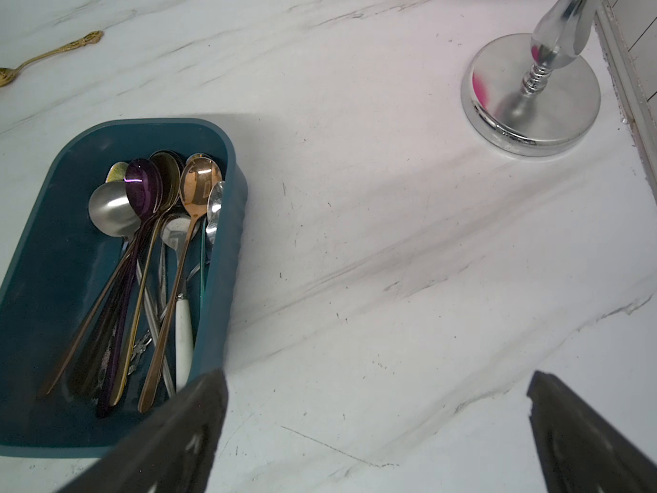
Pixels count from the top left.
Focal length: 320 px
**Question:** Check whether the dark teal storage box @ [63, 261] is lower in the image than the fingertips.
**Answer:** no

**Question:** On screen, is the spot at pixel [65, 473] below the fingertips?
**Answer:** yes

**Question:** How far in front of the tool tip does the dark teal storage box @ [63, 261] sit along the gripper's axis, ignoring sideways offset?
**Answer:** around 0.17 m

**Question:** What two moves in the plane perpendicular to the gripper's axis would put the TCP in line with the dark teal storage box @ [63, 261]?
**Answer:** 0.28 m to the left, 0.08 m down

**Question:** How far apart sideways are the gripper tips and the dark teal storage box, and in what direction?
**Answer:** 0.28 m to the left

